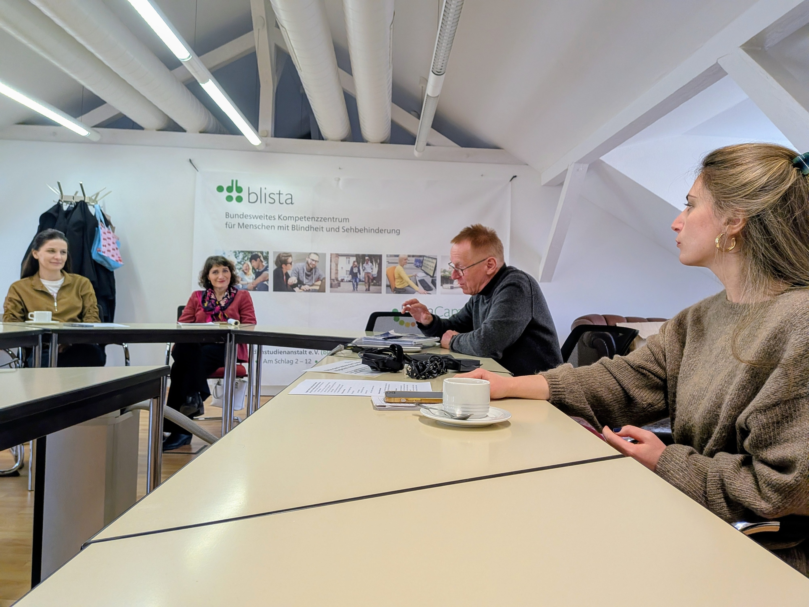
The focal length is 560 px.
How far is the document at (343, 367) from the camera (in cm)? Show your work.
Opposite edges: (309, 368), (381, 373)
Real size ≈ 20.2 cm
Size in pixels = √((381 − 309)² + (373 − 368)²) = 72 px
Distance from the camera = focal length × real size ÷ size in pixels = 560 × 20.2 ÷ 72 = 157.1 cm
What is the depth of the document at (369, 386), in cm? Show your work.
Opposite edges: (296, 386), (431, 389)
Real size ≈ 29.5 cm
Size in pixels = √((431 − 296)² + (389 − 386)²) = 135 px
Distance from the camera = focal length × real size ÷ size in pixels = 560 × 29.5 ÷ 135 = 122.4 cm
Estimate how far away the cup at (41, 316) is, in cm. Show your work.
Opposite edges: (28, 316), (52, 316)
Real size ≈ 12.4 cm
Size in pixels = 52 − 28 = 24 px
Distance from the camera = focal length × real size ÷ size in pixels = 560 × 12.4 ÷ 24 = 289.3 cm
